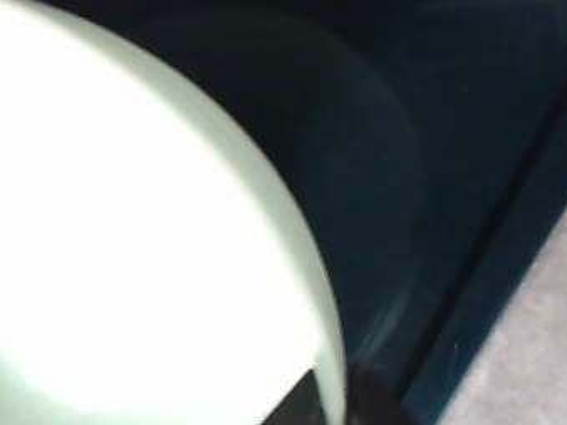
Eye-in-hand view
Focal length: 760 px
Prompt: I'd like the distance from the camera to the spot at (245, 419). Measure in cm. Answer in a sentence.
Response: Along the camera's viewing axis, the spot at (245, 419) is 15.1 centimeters out.

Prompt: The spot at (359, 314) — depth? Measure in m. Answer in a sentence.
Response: Seen from the camera, the spot at (359, 314) lies at a depth of 0.174 meters.

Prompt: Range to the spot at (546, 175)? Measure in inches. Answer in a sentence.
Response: The spot at (546, 175) appears at a camera distance of 6.1 inches.

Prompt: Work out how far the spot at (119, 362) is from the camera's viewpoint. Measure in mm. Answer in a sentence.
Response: Looking through the camera, the spot at (119, 362) is about 168 millimeters away.

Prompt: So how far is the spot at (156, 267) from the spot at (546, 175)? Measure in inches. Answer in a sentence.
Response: The actual distance between the spot at (156, 267) and the spot at (546, 175) is close to 3.3 inches.

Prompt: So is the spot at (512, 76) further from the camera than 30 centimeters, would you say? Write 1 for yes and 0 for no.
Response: 0

